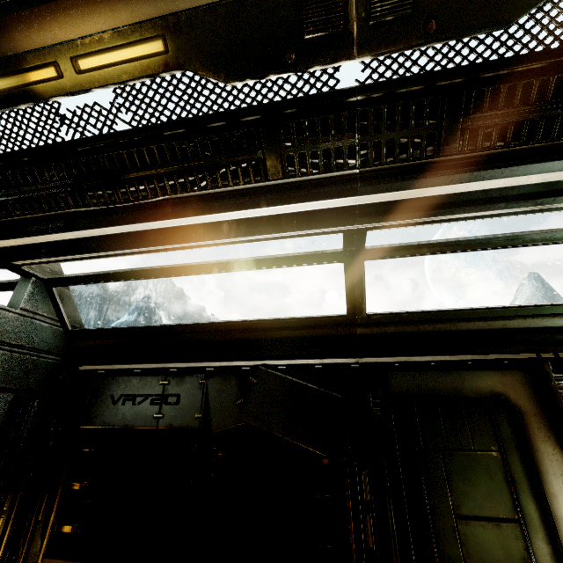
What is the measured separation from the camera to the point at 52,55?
1.79 metres

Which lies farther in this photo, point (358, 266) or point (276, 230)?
point (358, 266)

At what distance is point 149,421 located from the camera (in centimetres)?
329

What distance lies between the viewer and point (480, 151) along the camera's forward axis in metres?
1.75

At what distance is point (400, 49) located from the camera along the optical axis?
1.57 m

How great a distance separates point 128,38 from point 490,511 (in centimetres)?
447

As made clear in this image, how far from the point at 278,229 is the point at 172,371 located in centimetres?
234

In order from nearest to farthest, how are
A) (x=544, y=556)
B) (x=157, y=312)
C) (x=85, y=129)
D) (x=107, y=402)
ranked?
(x=85, y=129) → (x=544, y=556) → (x=107, y=402) → (x=157, y=312)

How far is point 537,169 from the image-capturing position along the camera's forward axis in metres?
1.80

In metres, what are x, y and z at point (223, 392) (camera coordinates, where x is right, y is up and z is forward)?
(-0.67, -1.29, 3.26)

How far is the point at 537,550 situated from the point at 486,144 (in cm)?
319

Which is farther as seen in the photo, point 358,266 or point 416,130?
point 358,266

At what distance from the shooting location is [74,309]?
3730 millimetres

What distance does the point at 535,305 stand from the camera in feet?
8.71

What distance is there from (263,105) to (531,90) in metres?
1.53

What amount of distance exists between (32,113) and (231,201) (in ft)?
5.13

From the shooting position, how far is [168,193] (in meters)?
2.12

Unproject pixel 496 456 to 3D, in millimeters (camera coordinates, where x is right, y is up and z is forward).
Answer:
(1979, -1615, 2590)

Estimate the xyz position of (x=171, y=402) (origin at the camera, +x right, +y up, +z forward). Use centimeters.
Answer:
(-131, -144, 334)

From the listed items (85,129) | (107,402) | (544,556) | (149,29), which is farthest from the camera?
(107,402)

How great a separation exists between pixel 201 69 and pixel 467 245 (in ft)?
8.30

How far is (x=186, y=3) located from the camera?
158 centimetres

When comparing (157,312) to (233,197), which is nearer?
(233,197)
